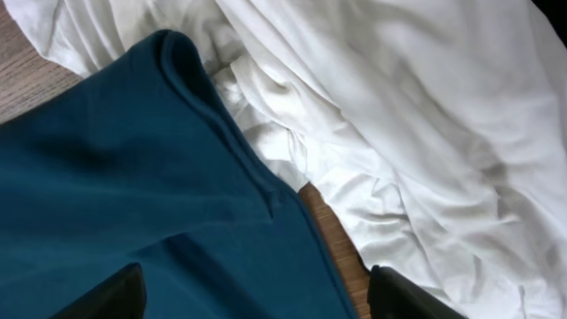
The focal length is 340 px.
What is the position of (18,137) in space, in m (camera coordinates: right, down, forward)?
(-0.175, -0.014, 0.208)

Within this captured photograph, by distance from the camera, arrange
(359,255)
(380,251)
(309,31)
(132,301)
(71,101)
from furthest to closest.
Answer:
(359,255) → (380,251) → (71,101) → (309,31) → (132,301)

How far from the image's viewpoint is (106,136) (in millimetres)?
202

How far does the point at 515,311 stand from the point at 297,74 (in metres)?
0.201

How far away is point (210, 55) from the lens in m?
0.178

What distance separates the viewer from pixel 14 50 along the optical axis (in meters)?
0.190

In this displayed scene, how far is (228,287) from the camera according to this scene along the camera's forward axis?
26.6 centimetres

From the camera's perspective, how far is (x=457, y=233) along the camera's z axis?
0.655ft

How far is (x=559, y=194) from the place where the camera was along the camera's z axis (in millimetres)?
196

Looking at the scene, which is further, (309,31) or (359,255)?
(359,255)

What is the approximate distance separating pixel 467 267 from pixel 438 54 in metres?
0.132

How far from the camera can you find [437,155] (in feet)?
0.566

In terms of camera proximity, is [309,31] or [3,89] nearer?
[309,31]

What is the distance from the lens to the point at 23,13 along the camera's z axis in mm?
174

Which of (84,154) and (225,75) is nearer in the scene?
(225,75)

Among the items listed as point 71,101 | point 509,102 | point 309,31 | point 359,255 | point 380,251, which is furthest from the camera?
point 359,255

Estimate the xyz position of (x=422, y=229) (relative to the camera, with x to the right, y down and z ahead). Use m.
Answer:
(0.087, 0.044, 0.216)

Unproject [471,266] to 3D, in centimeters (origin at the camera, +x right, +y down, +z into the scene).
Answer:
(11.3, 6.5, 20.7)

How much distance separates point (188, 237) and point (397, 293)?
0.194 meters

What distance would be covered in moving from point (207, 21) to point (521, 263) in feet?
0.727

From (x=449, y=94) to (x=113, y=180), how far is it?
201 mm

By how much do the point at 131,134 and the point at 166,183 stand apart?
0.037 m

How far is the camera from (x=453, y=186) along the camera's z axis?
0.183 m
